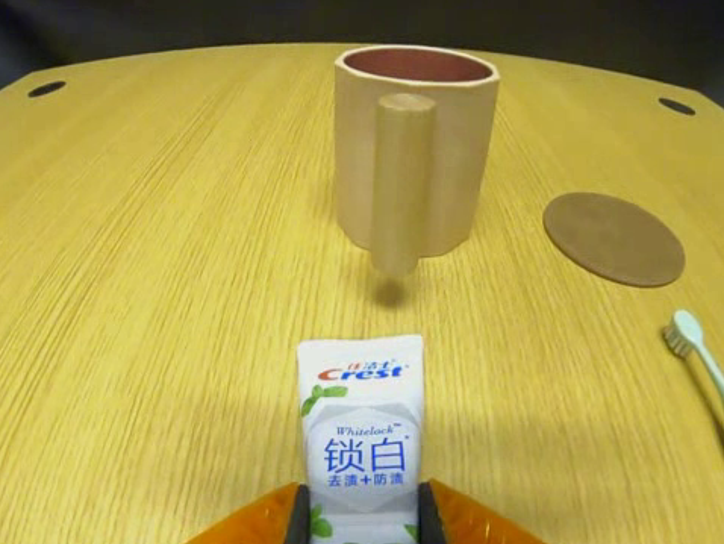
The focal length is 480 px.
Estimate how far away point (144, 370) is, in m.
0.186
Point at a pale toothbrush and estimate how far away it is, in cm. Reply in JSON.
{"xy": [685, 331], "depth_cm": 19.5}
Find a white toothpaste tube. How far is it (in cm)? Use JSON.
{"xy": [362, 376], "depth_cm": 13.2}
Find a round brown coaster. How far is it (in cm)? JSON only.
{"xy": [605, 232], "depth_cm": 26.2}
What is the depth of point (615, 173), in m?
0.321
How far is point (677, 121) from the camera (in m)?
0.428
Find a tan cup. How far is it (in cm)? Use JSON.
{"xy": [423, 103], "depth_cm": 16.5}
